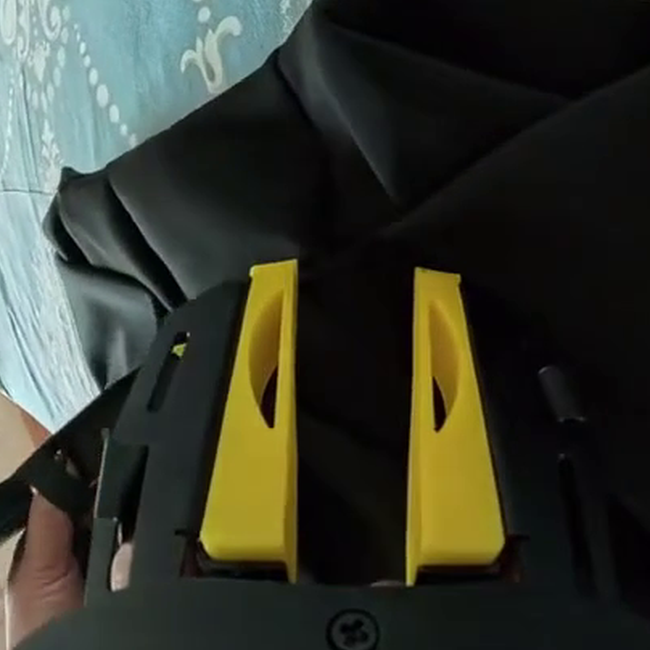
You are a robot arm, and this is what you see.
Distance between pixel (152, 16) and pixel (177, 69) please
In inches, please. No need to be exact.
2
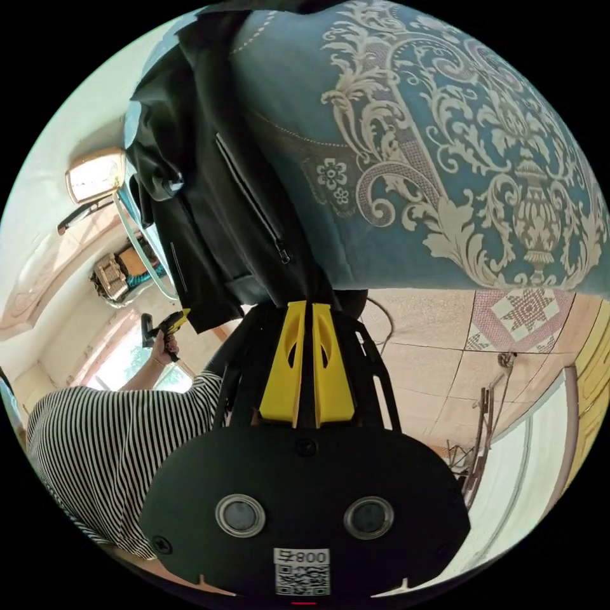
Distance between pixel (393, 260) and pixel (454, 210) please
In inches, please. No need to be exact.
3
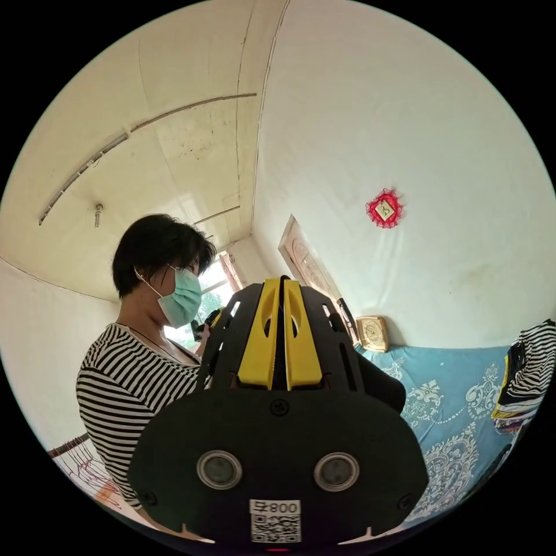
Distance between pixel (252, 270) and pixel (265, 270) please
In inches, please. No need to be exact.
13
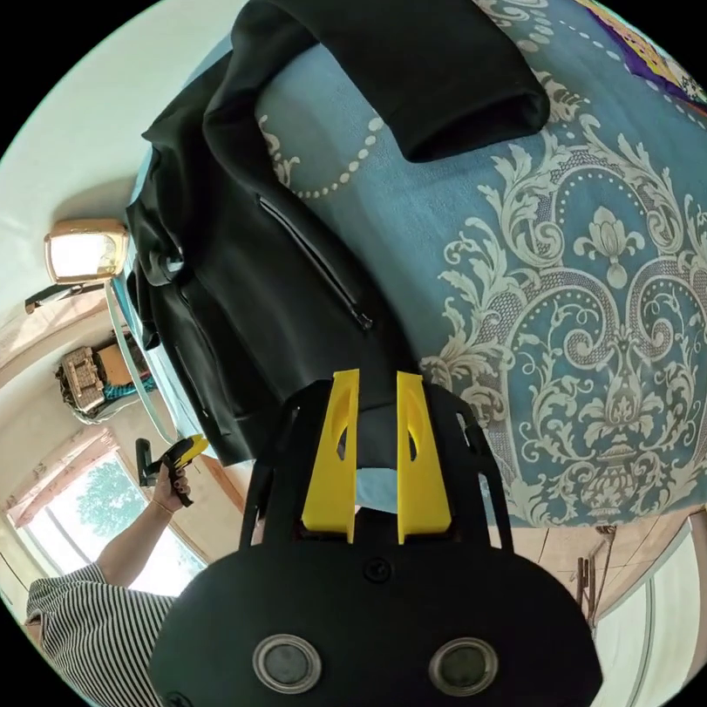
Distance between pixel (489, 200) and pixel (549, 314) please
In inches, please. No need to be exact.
4
